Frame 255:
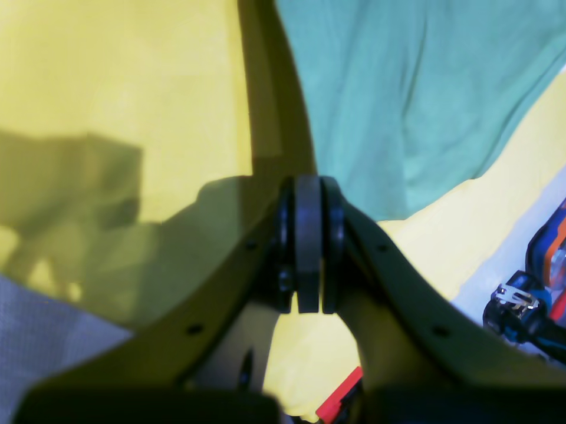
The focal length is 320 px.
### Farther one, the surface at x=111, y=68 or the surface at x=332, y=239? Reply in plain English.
Between the surface at x=111, y=68 and the surface at x=332, y=239, the one lying at greater depth is the surface at x=111, y=68.

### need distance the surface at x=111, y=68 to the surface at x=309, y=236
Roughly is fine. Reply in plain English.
The real-world distance between the surface at x=111, y=68 and the surface at x=309, y=236 is approximately 3 inches.

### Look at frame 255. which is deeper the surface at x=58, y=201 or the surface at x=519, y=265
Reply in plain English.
Of the surface at x=58, y=201 and the surface at x=519, y=265, the more distant from the viewpoint is the surface at x=519, y=265.

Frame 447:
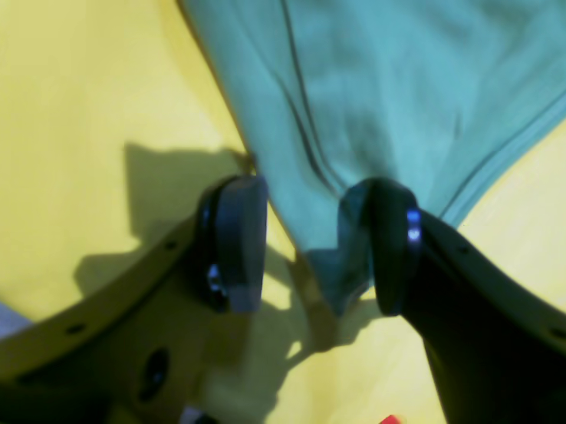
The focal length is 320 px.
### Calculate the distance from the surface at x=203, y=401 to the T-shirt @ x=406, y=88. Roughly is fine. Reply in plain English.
Measured in 3D, the distance from the surface at x=203, y=401 to the T-shirt @ x=406, y=88 is 6 inches.

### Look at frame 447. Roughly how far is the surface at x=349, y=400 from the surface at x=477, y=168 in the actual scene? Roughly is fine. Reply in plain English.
The straight-line distance between the surface at x=349, y=400 and the surface at x=477, y=168 is 6 inches.

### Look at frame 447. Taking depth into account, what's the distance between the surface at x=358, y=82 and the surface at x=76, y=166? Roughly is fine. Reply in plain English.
The actual distance between the surface at x=358, y=82 and the surface at x=76, y=166 is close to 4 inches.

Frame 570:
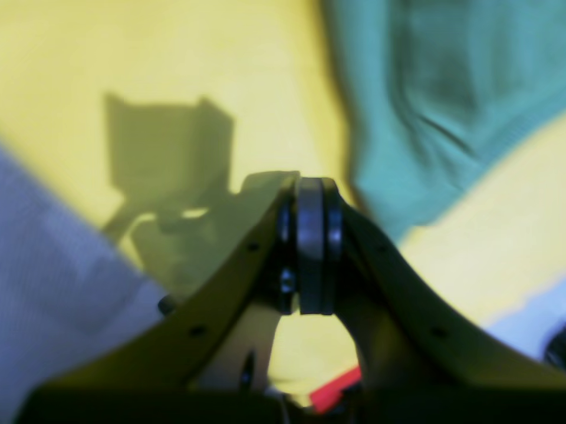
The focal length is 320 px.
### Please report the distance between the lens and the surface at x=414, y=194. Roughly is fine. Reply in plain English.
The photo places the surface at x=414, y=194 at a depth of 6 inches.

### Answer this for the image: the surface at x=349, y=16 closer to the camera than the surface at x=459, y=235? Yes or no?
Yes

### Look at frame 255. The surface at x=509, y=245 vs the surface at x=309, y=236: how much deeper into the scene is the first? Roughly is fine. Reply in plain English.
The depth gap between the surface at x=309, y=236 and the farther surface at x=509, y=245 is 10 inches.

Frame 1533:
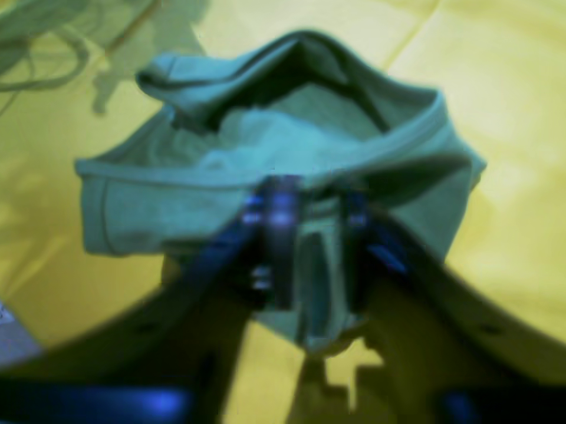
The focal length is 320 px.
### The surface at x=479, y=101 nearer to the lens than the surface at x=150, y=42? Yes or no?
Yes

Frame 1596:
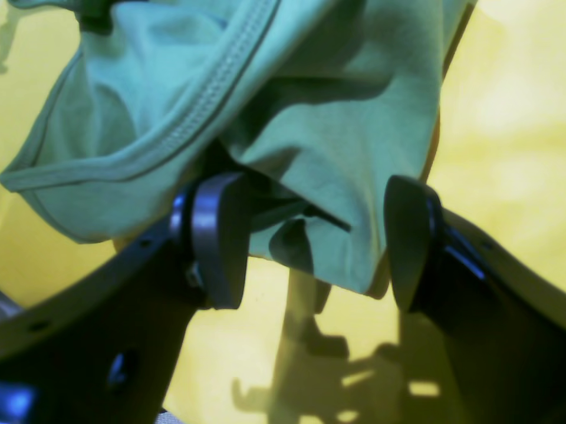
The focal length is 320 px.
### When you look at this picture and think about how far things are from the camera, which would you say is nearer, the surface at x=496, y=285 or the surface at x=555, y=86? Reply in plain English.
Between the surface at x=496, y=285 and the surface at x=555, y=86, the one that comes first in depth is the surface at x=496, y=285.

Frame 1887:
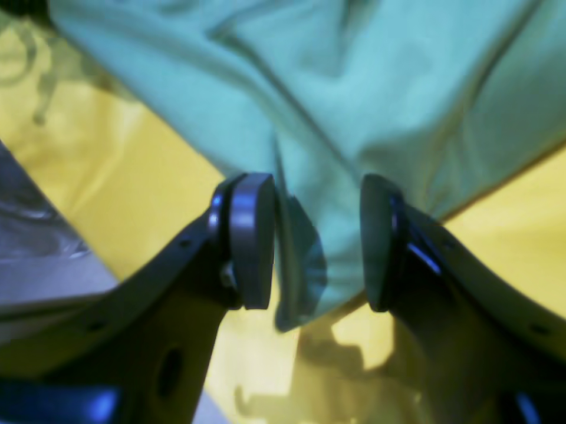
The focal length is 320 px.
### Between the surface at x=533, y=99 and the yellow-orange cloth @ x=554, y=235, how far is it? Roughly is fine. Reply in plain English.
The 3D distance between the yellow-orange cloth @ x=554, y=235 and the surface at x=533, y=99 comes to 3 inches.

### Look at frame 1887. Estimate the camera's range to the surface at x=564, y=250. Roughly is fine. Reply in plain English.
The z-distance from the camera to the surface at x=564, y=250 is 6 inches.

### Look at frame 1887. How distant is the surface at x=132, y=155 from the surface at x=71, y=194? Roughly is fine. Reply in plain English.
The surface at x=71, y=194 and the surface at x=132, y=155 sit about 2 inches from each other.

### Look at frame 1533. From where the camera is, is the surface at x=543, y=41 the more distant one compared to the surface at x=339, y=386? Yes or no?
Yes

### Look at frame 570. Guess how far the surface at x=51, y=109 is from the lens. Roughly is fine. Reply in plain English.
The estimated depth of the surface at x=51, y=109 from the camera is 4 inches.

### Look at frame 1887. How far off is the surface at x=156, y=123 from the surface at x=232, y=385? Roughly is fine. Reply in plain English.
The vector from the surface at x=232, y=385 to the surface at x=156, y=123 has a length of 7 inches.

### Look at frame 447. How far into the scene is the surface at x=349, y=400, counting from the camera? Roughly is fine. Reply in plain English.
Measured from the camera, the surface at x=349, y=400 is 7 inches away.

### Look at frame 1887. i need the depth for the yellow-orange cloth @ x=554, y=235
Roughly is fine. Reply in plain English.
From where the picture was taken, the yellow-orange cloth @ x=554, y=235 is about 6 inches away.

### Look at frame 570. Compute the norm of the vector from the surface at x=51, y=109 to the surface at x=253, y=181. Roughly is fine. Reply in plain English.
As the crow flies, the surface at x=51, y=109 to the surface at x=253, y=181 is 3 inches.

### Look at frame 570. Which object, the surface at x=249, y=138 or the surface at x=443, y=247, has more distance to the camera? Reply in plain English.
Of the surface at x=249, y=138 and the surface at x=443, y=247, the more distant from the viewpoint is the surface at x=443, y=247.

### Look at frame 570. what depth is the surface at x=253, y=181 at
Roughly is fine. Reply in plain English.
From where the picture was taken, the surface at x=253, y=181 is about 5 inches away.

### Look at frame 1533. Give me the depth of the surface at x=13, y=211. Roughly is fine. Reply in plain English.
The depth of the surface at x=13, y=211 is 11 inches.

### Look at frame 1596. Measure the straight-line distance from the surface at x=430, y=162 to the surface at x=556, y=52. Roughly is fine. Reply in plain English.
Between the surface at x=430, y=162 and the surface at x=556, y=52, the distance is 3 inches.

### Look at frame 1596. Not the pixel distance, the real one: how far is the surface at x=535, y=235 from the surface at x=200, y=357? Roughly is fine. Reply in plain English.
The Euclidean distance from the surface at x=535, y=235 to the surface at x=200, y=357 measures 8 inches.

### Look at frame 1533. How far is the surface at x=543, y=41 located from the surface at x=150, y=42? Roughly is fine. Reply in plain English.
A straight line from the surface at x=543, y=41 to the surface at x=150, y=42 would be 13 inches long.

